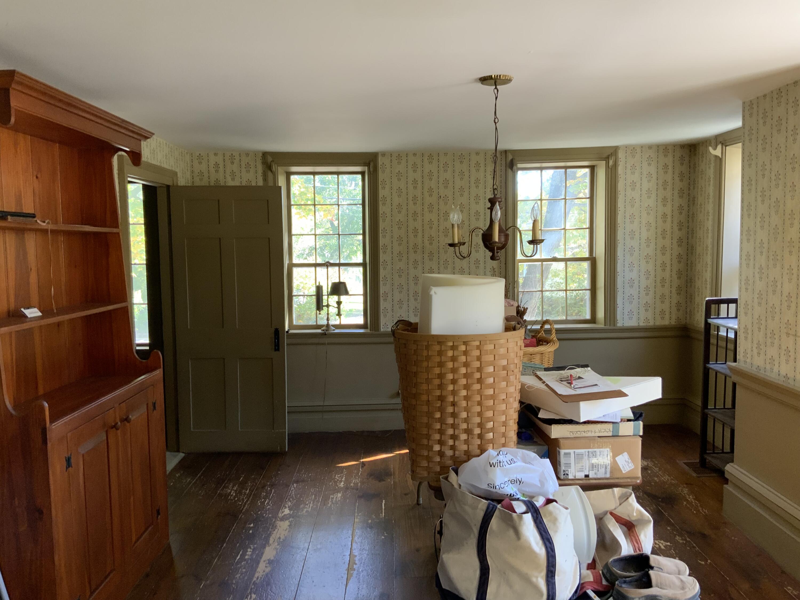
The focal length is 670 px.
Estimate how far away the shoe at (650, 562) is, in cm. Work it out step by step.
Edges: (601, 573), (683, 562)
True span across the line of sight ≈ 27.5 cm
Span in pixels = √((683 - 601)² + (573 - 562)²) = 83 px
Distance = focal length · true span / span in pixels = 670 · 27.5 / 83 = 222.0 cm
